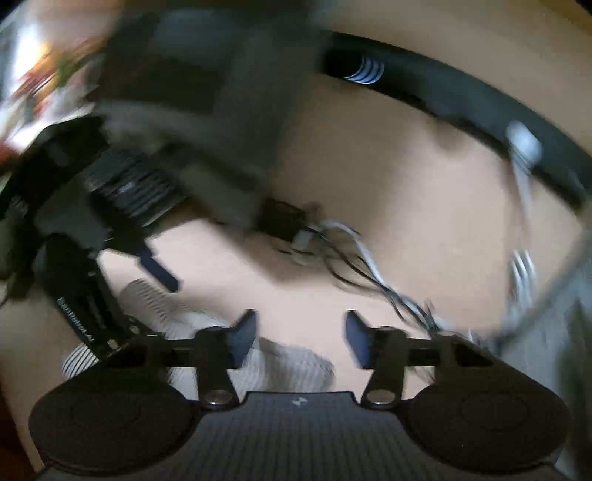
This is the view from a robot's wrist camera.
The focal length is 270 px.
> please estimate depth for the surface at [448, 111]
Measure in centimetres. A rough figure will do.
It's 33cm away.
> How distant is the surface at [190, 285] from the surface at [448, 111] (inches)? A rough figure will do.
Looks like 17in.
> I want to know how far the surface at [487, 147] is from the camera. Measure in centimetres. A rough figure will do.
Maybe 33cm.
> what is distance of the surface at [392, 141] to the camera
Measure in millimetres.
Maybe 413mm.
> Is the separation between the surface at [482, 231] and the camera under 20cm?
No.
